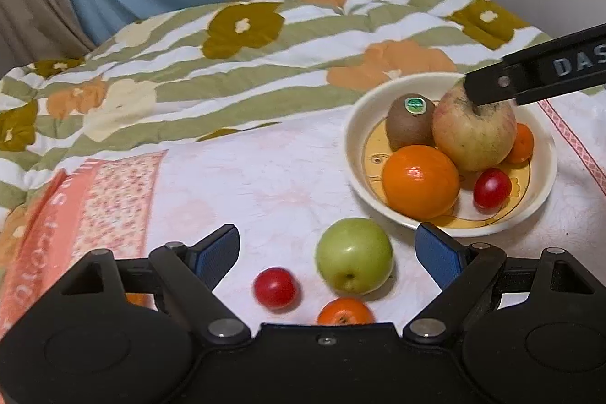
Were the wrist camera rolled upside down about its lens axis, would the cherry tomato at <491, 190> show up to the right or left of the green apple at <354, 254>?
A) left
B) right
A
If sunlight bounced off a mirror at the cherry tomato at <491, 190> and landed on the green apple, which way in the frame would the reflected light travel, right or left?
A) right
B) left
B
